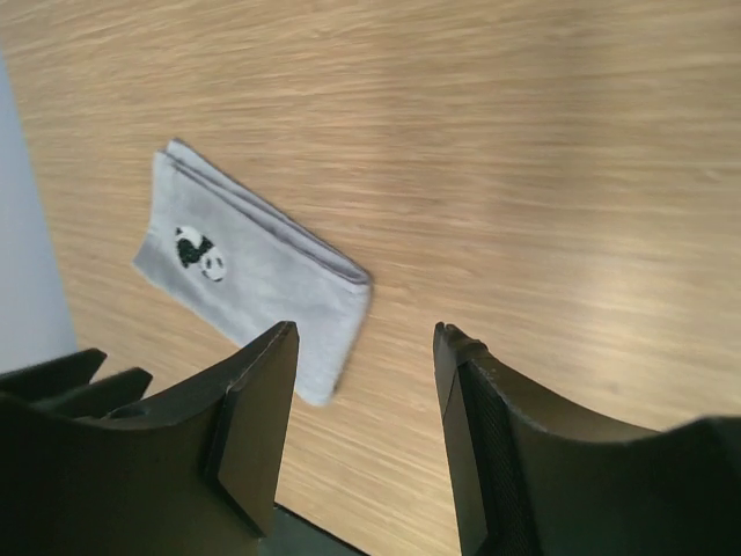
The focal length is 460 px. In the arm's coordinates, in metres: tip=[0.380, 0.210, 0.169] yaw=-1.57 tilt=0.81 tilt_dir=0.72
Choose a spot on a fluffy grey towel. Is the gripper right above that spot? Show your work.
Fluffy grey towel: pixel (220, 249)
Going straight down, the gripper lands at: (514, 245)
Error right in the image ≈ -0.257 m
Error up in the image ≈ -0.036 m
Image right, in the arm's axes = (cos(yaw), sin(yaw)) = (cos(-1.57), sin(-1.57)) = (0.001, -1.000)
Image up, in the arm's axes = (-sin(yaw), cos(yaw)) = (1.000, 0.001)
Move = error right * image right + error up * image up = -0.257 * (0.001, -1.000) + (-0.036) * (1.000, 0.001) = (-0.036, 0.257) m
Target = tip + move = (0.380, 0.210) + (-0.036, 0.257) = (0.344, 0.467) m
Length of the move = sqrt((-0.036)^2 + 0.257^2) = 0.260 m
Lined up (within 0.02 m)? 0.260 >= 0.02, so no
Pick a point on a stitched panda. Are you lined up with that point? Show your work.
Stitched panda: pixel (197, 248)
Going straight down, the gripper lands at: (514, 245)
Error right in the image ≈ -0.287 m
Error up in the image ≈ -0.039 m
Image right, in the arm's axes = (cos(yaw), sin(yaw)) = (cos(-1.57), sin(-1.57)) = (0.001, -1.000)
Image up, in the arm's axes = (-sin(yaw), cos(yaw)) = (1.000, 0.001)
Move = error right * image right + error up * image up = -0.287 * (0.001, -1.000) + (-0.039) * (1.000, 0.001) = (-0.039, 0.287) m
Target = tip + move = (0.380, 0.210) + (-0.039, 0.287) = (0.341, 0.497) m
Length of the move = sqrt((-0.039)^2 + 0.287^2) = 0.290 m
Lined up (within 0.02 m)? 0.290 >= 0.02, so no
